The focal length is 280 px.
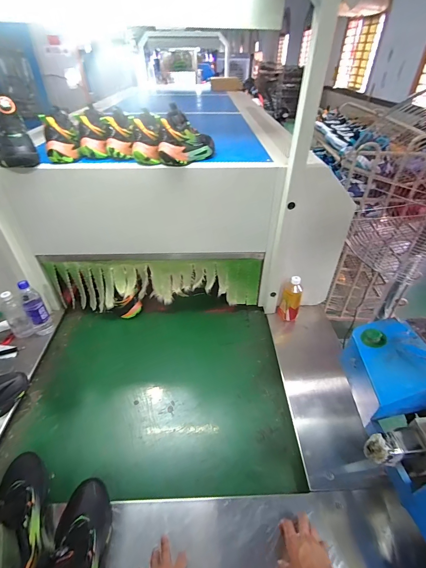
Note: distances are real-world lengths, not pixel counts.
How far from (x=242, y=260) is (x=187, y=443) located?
59.2 centimetres

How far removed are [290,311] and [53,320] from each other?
87.0 centimetres

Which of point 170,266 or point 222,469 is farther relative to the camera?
point 170,266

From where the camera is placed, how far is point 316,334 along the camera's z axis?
1.058m

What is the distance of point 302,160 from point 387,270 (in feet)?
3.868

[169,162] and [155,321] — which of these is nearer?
[169,162]

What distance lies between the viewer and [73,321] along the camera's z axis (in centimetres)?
106.7

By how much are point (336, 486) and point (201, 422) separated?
0.367 metres

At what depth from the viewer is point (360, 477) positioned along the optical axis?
2.239 feet

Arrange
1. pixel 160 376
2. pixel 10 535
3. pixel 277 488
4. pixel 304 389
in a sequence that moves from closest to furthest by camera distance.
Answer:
pixel 10 535 → pixel 277 488 → pixel 304 389 → pixel 160 376

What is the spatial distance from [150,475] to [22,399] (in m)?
0.434

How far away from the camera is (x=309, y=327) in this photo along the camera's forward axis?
1060mm

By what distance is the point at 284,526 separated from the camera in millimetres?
591

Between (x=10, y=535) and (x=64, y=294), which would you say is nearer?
(x=10, y=535)

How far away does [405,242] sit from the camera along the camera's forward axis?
5.383ft

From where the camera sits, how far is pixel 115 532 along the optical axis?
1.965 ft

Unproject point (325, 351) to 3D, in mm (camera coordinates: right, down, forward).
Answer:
(411, 246, 1038)

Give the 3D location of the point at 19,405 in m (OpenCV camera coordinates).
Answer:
(-0.552, 0.348, 0.813)

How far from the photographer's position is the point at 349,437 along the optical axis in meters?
0.786

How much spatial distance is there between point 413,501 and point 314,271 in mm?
685

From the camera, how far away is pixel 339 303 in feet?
5.944

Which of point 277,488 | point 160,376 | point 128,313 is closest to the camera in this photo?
point 277,488

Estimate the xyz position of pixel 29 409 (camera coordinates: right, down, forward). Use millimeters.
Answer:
(-526, 359, 814)
